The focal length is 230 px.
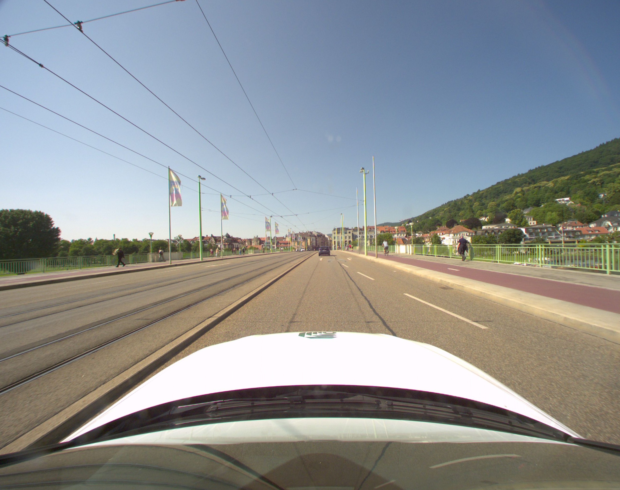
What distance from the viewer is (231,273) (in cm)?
1311

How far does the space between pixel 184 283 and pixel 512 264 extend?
15.6 metres

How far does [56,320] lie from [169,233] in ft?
69.3

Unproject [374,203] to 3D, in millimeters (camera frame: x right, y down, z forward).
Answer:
(5818, -3873, 22580)

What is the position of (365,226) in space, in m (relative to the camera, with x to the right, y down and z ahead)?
(6.28, -2.03, 28.64)

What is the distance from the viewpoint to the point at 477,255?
48.8 ft

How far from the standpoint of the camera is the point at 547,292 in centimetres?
581

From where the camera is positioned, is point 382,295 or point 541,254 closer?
point 382,295

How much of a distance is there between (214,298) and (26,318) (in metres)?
3.88

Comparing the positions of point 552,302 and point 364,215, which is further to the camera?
point 364,215

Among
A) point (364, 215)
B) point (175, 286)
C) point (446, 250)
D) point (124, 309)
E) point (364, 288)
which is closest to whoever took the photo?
point (124, 309)

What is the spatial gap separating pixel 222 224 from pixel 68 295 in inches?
1132

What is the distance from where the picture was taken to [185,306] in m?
5.79

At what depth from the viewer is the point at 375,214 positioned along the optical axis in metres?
22.6

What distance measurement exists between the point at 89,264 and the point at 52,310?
19161 millimetres

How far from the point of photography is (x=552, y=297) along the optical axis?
536 cm

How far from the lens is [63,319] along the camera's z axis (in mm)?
4929

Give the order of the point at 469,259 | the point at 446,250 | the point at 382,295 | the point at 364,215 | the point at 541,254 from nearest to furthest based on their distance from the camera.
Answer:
the point at 382,295 < the point at 541,254 < the point at 469,259 < the point at 446,250 < the point at 364,215

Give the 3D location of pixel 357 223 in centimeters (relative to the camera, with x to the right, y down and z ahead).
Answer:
(650, -303, 3456)

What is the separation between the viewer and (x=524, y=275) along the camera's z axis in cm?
838

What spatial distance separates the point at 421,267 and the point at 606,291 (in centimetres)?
722

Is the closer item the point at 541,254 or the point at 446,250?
the point at 541,254

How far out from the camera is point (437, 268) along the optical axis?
11.8 m
